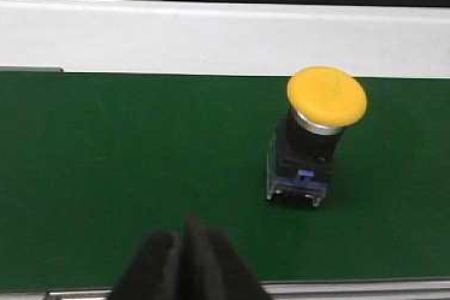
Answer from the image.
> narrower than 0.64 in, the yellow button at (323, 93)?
no
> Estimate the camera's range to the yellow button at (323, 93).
28.7 cm
